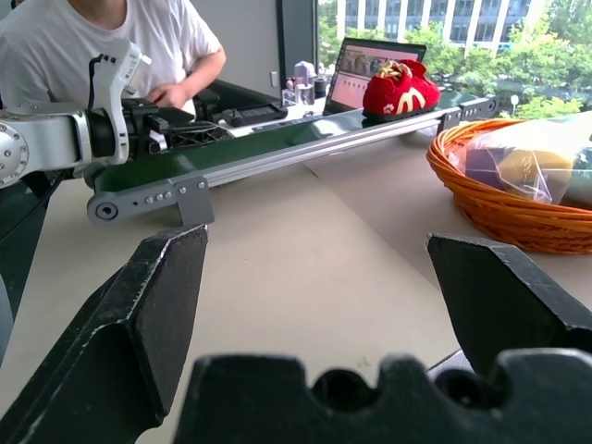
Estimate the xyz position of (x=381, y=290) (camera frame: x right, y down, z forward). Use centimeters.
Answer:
(7.8, 5.9, 32.0)

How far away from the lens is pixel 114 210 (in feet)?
1.137

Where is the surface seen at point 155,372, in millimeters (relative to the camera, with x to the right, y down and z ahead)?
(-24, 26, 64)

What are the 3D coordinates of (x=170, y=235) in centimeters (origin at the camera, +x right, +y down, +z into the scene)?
(-2.8, 0.3, 8.3)

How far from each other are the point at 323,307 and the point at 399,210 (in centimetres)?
19.1

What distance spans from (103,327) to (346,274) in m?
0.301

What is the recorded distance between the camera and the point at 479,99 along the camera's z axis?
50.2 centimetres

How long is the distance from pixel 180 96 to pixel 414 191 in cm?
67.3

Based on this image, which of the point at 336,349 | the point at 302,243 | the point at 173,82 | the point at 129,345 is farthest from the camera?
the point at 173,82

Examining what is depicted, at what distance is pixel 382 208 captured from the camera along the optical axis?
452 mm

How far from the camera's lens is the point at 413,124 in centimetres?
47.9

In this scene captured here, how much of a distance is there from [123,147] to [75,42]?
0.630 m

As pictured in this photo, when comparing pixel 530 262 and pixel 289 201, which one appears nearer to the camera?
pixel 530 262

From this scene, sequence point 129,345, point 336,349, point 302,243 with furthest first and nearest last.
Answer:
point 302,243
point 336,349
point 129,345

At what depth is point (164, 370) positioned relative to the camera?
0.068 m

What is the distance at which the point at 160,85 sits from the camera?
0.911m

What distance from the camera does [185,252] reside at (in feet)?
0.279

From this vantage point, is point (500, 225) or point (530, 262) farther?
point (500, 225)

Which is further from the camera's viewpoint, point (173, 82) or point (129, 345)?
point (173, 82)

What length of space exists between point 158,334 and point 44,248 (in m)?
0.475

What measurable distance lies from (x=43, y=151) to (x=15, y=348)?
7.17 inches

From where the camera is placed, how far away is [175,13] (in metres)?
0.894

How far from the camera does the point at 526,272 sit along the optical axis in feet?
0.224
